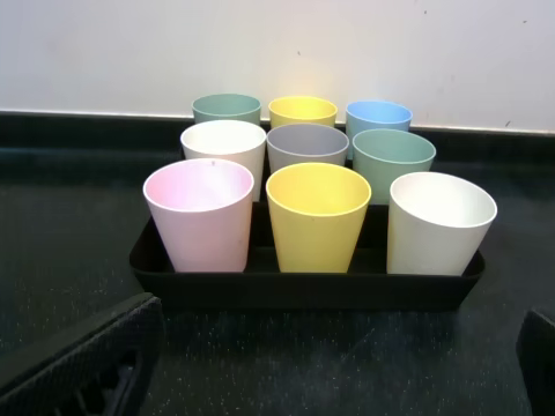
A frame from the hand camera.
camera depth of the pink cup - 23.6 cm
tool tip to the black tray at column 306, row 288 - 17.5 cm
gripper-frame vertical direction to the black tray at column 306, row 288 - Down
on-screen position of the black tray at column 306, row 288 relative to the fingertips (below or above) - Above
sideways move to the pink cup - Left by 8.5 cm
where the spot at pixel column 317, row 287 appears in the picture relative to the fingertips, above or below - Above
